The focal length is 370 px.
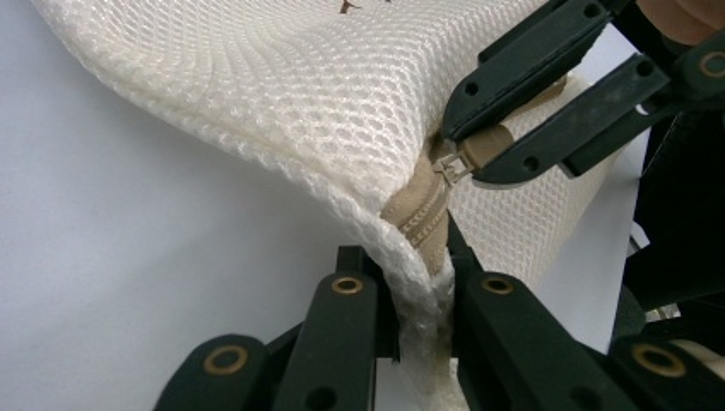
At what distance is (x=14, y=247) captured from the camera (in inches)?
3.26

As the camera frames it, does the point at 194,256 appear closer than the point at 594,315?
Yes

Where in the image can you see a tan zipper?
(421, 220)

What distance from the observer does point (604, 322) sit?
0.577 ft

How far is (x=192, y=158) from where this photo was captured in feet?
0.380

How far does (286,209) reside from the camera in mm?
123

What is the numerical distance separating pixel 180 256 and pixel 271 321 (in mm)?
31

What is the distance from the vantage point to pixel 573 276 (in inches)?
7.20

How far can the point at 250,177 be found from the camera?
122 mm

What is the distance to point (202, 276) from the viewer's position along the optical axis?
101 millimetres

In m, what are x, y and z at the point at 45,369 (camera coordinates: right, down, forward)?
(-0.065, 0.033, 0.076)

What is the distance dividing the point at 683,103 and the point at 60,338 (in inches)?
5.56

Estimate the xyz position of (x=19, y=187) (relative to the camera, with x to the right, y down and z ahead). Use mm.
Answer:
(-83, -4, 89)

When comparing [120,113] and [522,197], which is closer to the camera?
[120,113]

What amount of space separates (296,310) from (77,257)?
5.6cm

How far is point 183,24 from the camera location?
118mm

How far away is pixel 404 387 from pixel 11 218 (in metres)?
0.104

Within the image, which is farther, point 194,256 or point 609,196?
point 609,196
